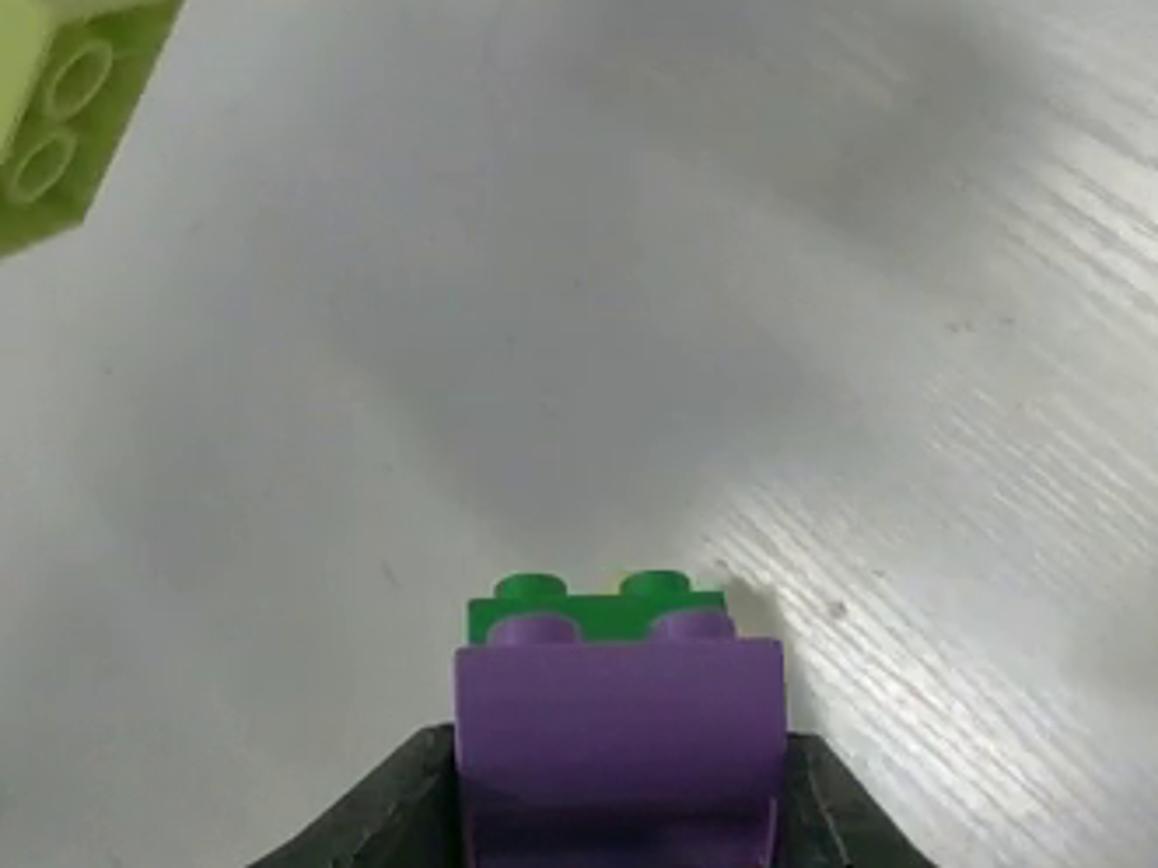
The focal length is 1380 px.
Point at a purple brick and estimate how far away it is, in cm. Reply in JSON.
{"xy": [617, 764], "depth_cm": 13.4}
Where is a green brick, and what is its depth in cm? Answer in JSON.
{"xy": [19, 75], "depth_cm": 17.6}
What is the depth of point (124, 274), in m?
0.454
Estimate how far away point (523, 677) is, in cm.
13.5
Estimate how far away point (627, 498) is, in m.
0.332
